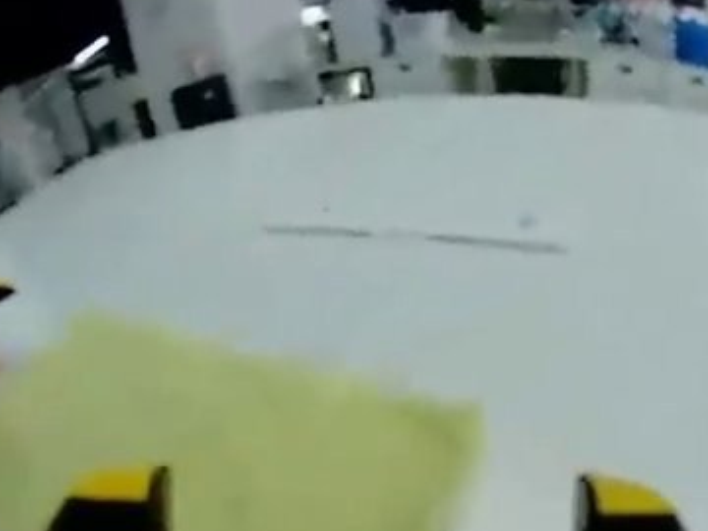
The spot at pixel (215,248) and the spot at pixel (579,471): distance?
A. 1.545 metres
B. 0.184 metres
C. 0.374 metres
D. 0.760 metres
C

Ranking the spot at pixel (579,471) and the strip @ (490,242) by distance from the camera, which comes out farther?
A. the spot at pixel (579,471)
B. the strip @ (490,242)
B

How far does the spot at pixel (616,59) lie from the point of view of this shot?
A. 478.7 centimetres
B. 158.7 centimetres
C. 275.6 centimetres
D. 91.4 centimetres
B

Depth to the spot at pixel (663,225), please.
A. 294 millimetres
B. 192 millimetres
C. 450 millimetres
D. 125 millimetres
A

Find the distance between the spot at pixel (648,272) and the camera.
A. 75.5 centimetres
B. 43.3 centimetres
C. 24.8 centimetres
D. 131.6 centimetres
C

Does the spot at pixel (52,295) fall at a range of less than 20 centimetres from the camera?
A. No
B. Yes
A

